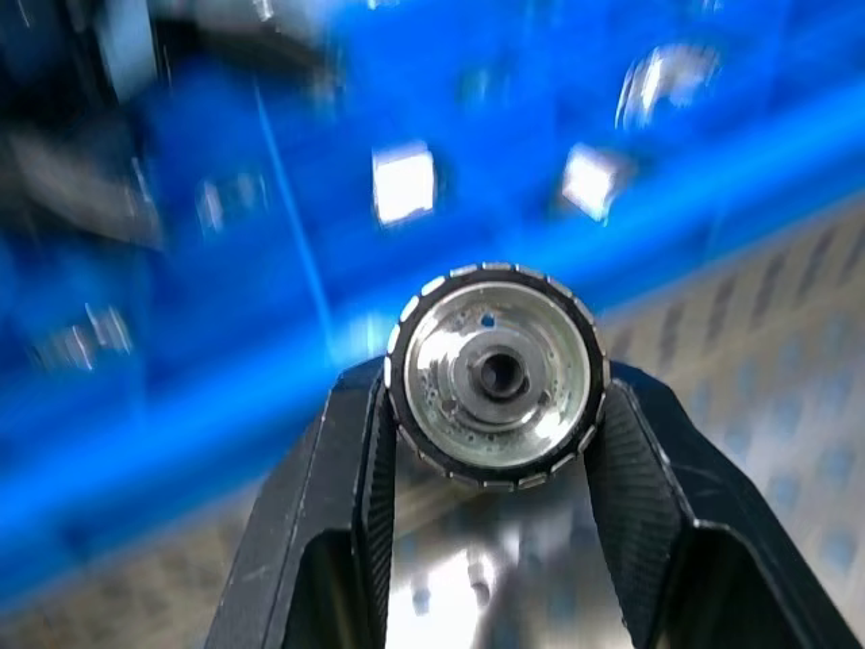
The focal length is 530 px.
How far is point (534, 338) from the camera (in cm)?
8.6
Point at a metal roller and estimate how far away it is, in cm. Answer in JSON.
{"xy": [496, 368], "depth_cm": 8.4}
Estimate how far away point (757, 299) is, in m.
0.149
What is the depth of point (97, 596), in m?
0.133
